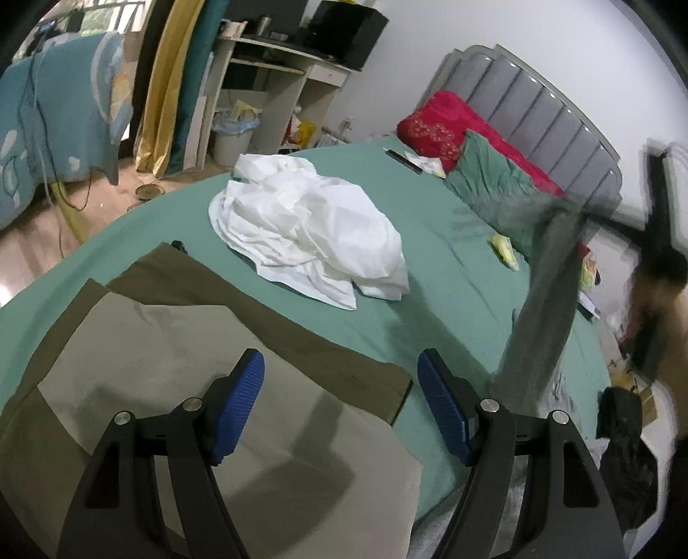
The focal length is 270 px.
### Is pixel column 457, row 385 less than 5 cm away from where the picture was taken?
no

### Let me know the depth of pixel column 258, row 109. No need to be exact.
Depth: 128 cm.

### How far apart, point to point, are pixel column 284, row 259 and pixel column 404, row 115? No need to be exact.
I get 160 cm.

